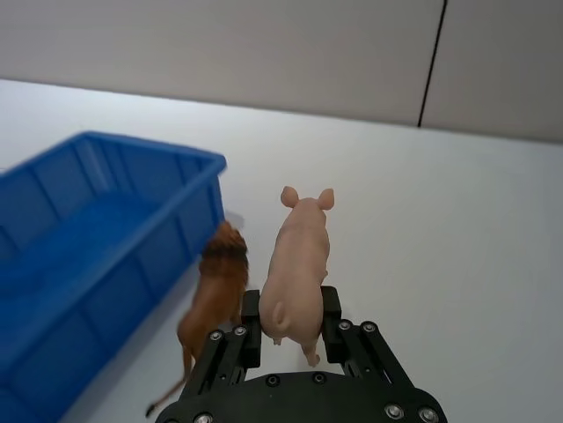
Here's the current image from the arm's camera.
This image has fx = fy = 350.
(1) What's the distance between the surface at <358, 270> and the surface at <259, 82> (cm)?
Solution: Straight-line distance, the surface at <358, 270> to the surface at <259, 82>: 38.1 cm.
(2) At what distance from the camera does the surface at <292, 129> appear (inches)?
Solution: From the lens, the surface at <292, 129> is about 20.2 in away.
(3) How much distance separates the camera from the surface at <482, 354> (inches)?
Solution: Along the camera's viewing axis, the surface at <482, 354> is 9.1 in out.
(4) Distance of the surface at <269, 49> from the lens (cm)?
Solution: Looking through the camera, the surface at <269, 49> is about 52.2 cm away.
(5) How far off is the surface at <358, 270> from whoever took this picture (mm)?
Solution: From the viewpoint of this photo, the surface at <358, 270> is 296 mm away.
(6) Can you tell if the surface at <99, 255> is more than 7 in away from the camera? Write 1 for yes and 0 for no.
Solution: 1
